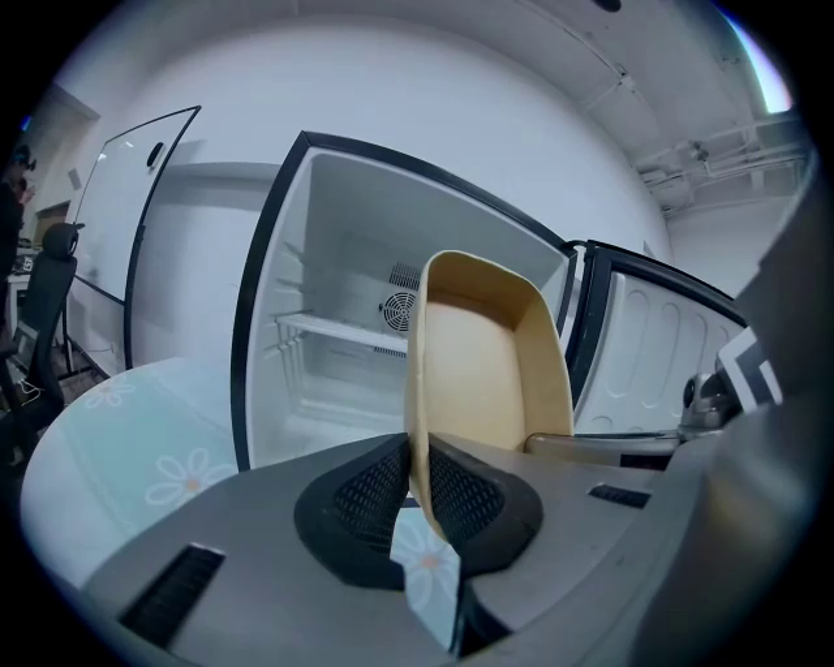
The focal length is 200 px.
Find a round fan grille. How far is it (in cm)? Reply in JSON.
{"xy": [398, 306], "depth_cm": 39.8}
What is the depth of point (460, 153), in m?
0.65
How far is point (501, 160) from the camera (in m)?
0.68
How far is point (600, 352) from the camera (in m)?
0.20
